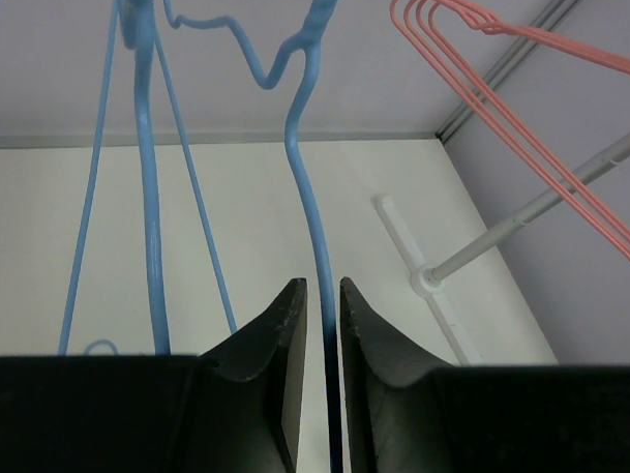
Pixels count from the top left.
**Question:** Estimate the real-world distance between the point at (416, 257) and the point at (9, 48). (in mm) Digits only.
**Answer:** 682

**Question:** Find the depth of the point at (9, 48). (in mm) Digits only.
**Answer:** 503

**Question:** Which is closest to the camera between the point at (362, 156) and the point at (50, 174)?
**Answer:** point at (50, 174)

**Question:** What's the camera's distance to the point at (416, 257) (mm)? Digits only.
**Answer:** 755

**Question:** What's the 3D distance the point at (362, 156) to the point at (50, 174) (mm)? Digits only.
**Answer:** 565

**Question:** I'm trying to figure out how much farther back the point at (460, 191) is than the point at (301, 232). Any idea (mm)? Digits only.
**Answer:** 208

**Question:** If I'm looking through this camera, how far away is the point at (421, 125) (mm)? Digits only.
**Answer:** 977

